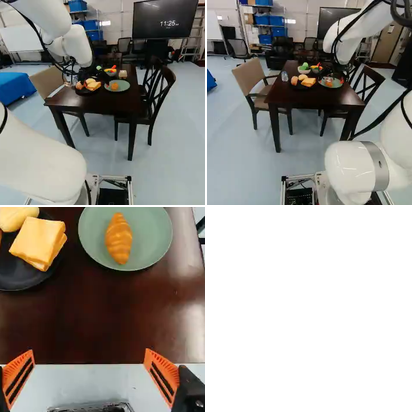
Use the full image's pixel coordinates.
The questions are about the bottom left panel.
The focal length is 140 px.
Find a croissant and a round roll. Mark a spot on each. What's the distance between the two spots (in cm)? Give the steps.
Croissant: pixel (118, 238), depth ≈ 34.3 cm
Round roll: pixel (18, 212), depth ≈ 34.6 cm
Difference in the image plane ≈ 25.9 cm
Depth difference = 34.6 - 34.3 = 0.3 cm
Distance = √(difference in the image plane² + depth difference²) = √(25.9² + 0.3²) = 25.9 cm
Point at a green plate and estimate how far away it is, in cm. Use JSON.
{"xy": [148, 213], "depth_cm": 39.4}
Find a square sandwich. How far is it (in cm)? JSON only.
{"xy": [38, 242], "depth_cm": 33.8}
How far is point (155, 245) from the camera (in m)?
0.38
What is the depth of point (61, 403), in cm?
97.9
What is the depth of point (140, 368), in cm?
100.8
